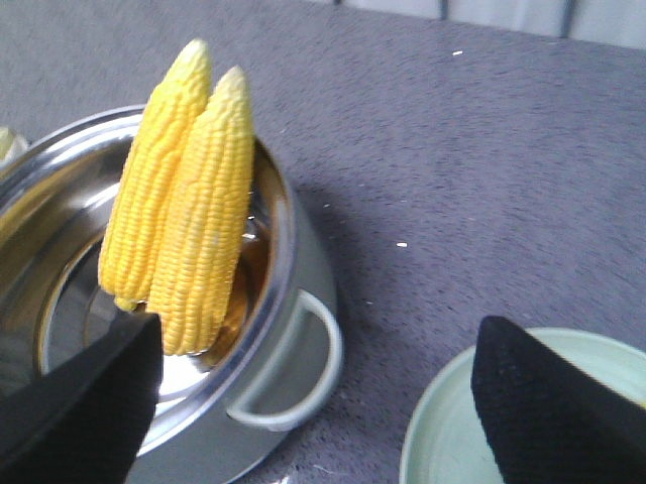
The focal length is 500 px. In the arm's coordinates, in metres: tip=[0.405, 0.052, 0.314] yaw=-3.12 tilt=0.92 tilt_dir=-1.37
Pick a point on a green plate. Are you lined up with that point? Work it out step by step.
Green plate: pixel (447, 451)
Where the gripper would land if lowered vertically: (403, 456)
Gap right in the image: about 0.026 m
Gap up in the image: about 0.004 m
Image right, in the arm's axes = (cos(yaw), sin(yaw)) = (cos(-3.12), sin(-3.12)) = (-1.000, -0.022)
Image up, in the arm's axes = (-sin(yaw), cos(yaw)) = (0.022, -1.000)
Move = gap right * image right + gap up * image up = 0.026 * (-1.000, -0.022) + 0.004 * (0.022, -1.000) = (-0.026, -0.005) m
Target = tip + move = (0.405, 0.052) + (-0.026, -0.005) = (0.379, 0.047) m
Distance to move = sqrt((-0.026)^2 + (-0.005)^2) = 0.026 m
Lined up (within 0.02 m)? 0.026 >= 0.02, so no
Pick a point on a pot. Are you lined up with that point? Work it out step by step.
Pot: pixel (232, 400)
Where the gripper would land if lowered vertically: (403, 456)
Gap right in the image: about -0.073 m
Gap up in the image: about 0.015 m
Image right, in the arm's axes = (cos(yaw), sin(yaw)) = (cos(-3.12), sin(-3.12)) = (-1.000, -0.022)
Image up, in the arm's axes = (-sin(yaw), cos(yaw)) = (0.022, -1.000)
Move = gap right * image right + gap up * image up = -0.073 * (-1.000, -0.022) + 0.015 * (0.022, -1.000) = (0.073, -0.013) m
Target = tip + move = (0.405, 0.052) + (0.073, -0.013) = (0.478, 0.039) m
Distance to move = sqrt(0.073^2 + (-0.013)^2) = 0.074 m
Lined up (within 0.02 m)? 0.074 >= 0.02, so no
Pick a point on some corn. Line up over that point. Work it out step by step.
Corn: pixel (135, 226)
Where the gripper would land if lowered vertically: (403, 456)
Gap right in the image: about -0.153 m
Gap up in the image: about 0.126 m
Image right, in the arm's axes = (cos(yaw), sin(yaw)) = (cos(-3.12), sin(-3.12)) = (-1.000, -0.022)
Image up, in the arm's axes = (-sin(yaw), cos(yaw)) = (0.022, -1.000)
Move = gap right * image right + gap up * image up = -0.153 * (-1.000, -0.022) + 0.126 * (0.022, -1.000) = (0.156, -0.123) m
Target = tip + move = (0.405, 0.052) + (0.156, -0.123) = (0.561, -0.071) m
Distance to move = sqrt(0.156^2 + (-0.123)^2) = 0.199 m
Already lined up (within 0.02 m)? 0.199 >= 0.02, so no
